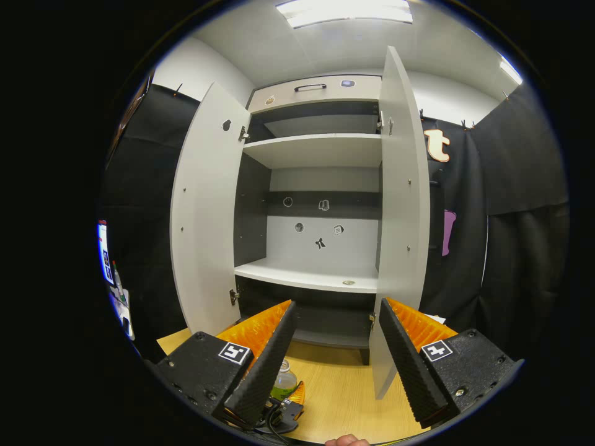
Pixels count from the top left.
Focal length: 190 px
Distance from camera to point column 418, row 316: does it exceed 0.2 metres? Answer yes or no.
No.
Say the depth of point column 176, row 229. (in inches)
14 inches.
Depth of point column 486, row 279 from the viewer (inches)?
22 inches.
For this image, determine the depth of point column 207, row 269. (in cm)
46 centimetres.
